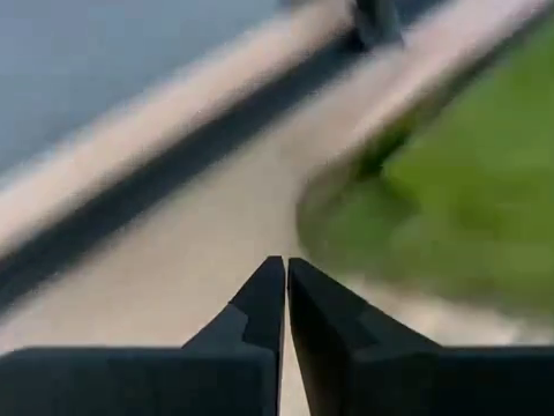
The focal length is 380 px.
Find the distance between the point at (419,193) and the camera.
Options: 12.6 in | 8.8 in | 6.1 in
8.8 in
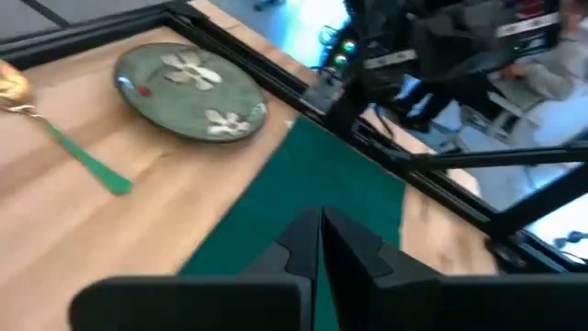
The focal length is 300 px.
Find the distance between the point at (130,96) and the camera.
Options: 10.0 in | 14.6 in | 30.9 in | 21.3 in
14.6 in
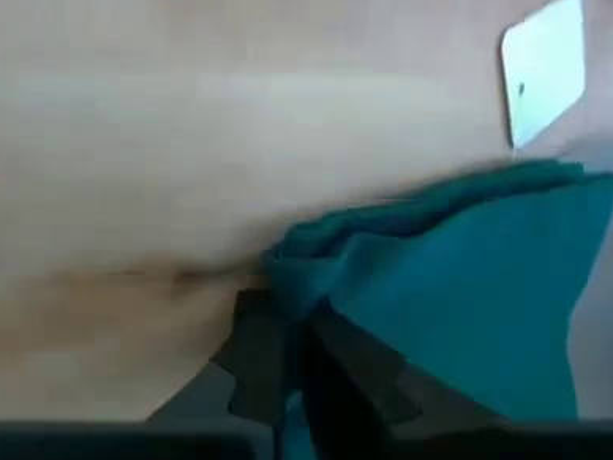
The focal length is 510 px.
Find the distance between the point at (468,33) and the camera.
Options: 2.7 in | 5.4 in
5.4 in
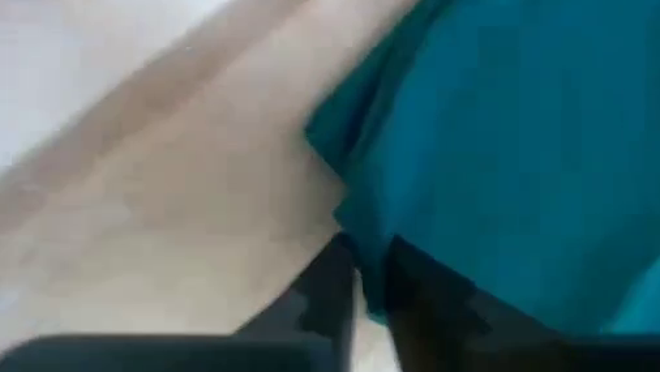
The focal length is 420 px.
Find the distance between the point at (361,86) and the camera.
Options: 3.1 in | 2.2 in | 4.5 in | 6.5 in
4.5 in
